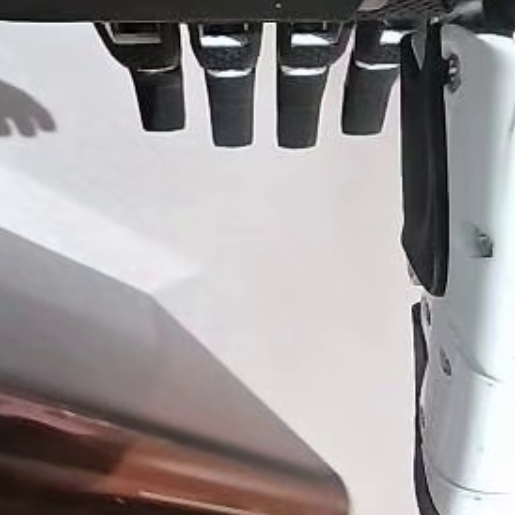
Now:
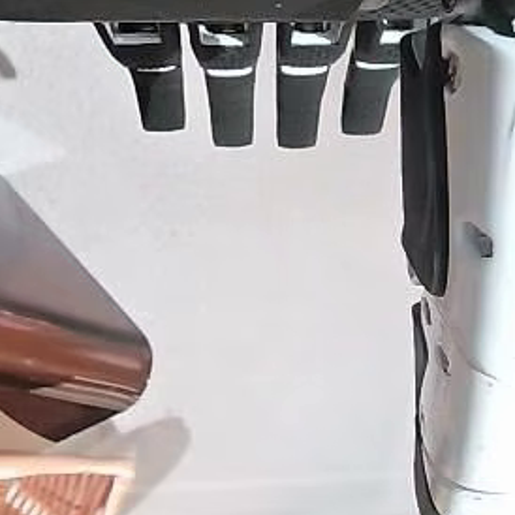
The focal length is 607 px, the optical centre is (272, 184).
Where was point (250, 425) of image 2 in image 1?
out of view
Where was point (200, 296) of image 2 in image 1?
[315, 404]
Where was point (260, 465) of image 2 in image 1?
out of view
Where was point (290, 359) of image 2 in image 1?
[400, 469]
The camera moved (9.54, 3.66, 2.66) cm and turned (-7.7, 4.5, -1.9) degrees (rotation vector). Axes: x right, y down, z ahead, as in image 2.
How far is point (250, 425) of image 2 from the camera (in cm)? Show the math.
Same point in image 1: out of view, so can't triangulate
Depth by eye: about 112.3 cm
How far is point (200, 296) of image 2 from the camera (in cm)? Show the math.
Same point in image 1: (315, 404)
Lens distortion: small
Corrected for the turn = (315, 404) rotated by (7.7, -4.5, 1.9) degrees = (261, 316)
Shift in x = 261 - 200 = 61 px
Pixels from centre = 261 - 272 = -11 px
Depth = (focal length * move right - pixels from centre * move ahead) / shift = (607 * 9.54 - (-11) * 2.66) / 61 = (5790.78 - (-29.26)) / 61 = 5820.04 / 61 = 95.4 cm
